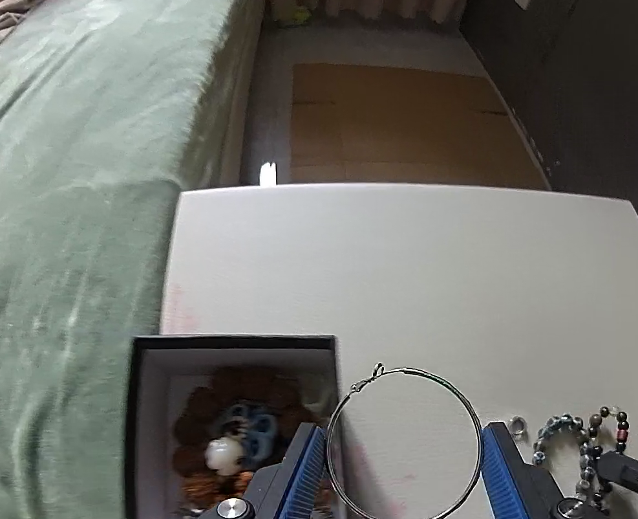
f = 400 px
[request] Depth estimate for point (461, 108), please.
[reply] 44.4 inches
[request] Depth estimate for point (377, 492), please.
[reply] 7.6 inches
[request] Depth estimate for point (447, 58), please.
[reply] 51.9 inches
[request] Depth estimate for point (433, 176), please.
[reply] 37.2 inches
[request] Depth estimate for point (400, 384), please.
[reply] 9.0 inches
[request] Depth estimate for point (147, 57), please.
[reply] 17.9 inches
